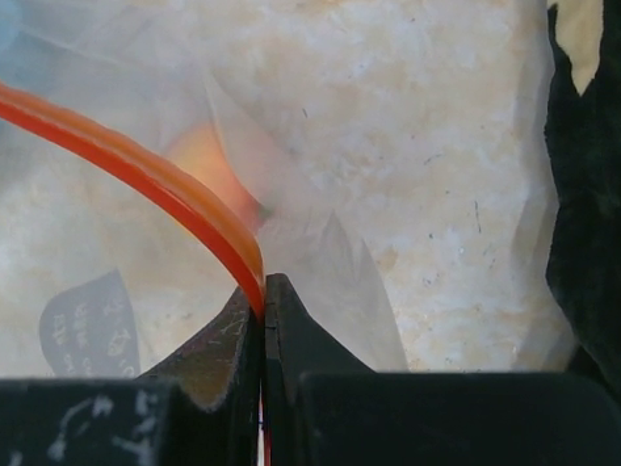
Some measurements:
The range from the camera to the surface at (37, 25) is 36 centimeters.
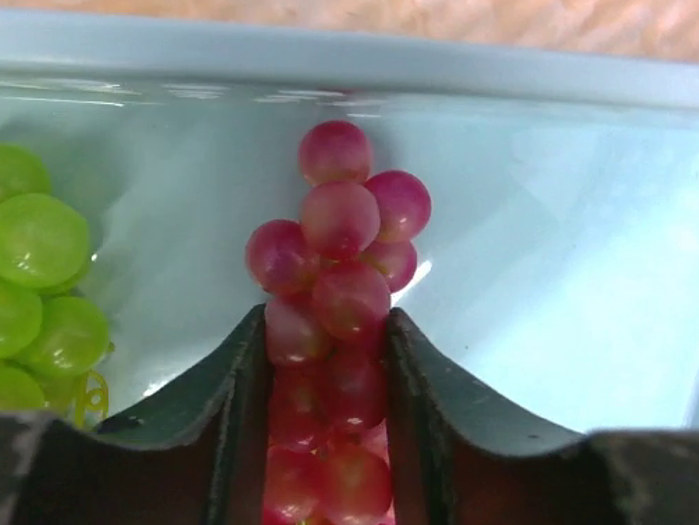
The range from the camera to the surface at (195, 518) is 6 centimeters.
